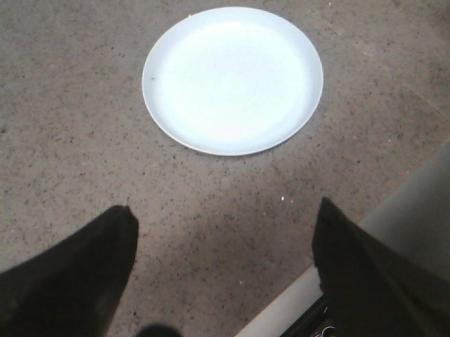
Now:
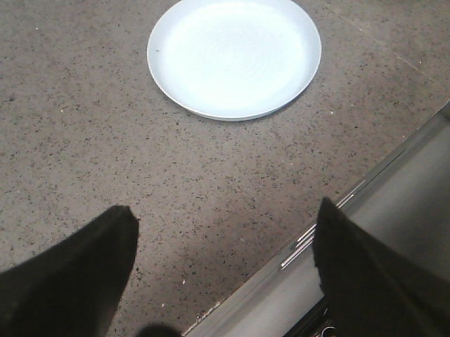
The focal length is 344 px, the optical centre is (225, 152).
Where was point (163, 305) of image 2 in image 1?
out of view
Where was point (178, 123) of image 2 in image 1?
[175, 157]
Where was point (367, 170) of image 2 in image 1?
[369, 209]
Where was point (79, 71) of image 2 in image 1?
[72, 99]
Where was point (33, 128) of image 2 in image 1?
[26, 162]
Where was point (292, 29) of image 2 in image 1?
[293, 54]
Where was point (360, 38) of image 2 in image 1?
[363, 62]
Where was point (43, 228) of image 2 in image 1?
hidden
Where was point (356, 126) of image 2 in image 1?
[358, 161]
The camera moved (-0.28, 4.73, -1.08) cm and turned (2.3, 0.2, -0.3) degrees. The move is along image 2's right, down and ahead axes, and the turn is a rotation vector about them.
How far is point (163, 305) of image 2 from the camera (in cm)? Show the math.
Same point in image 1: out of view, so can't triangulate
Depth by eye ≈ 27.3 cm
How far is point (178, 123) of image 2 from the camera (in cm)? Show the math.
Same point in image 1: (175, 157)
Lens distortion: small
Without the rotation = (175, 157) rotated by (-2.3, -0.2, 0.3) degrees = (174, 171)
Parallax in y = 171 − 123 = 48 px
Pixels from centre = 171 − 152 = 19 px
Depth = (focal length × move down − pixels from centre × move ahead) ÷ parallax = (344 × 4.73 − 19 × (-1.08)) ÷ 48 = (1627.12 − (-20.52)) ÷ 48 = 1647.64 ÷ 48 = 34.3 cm
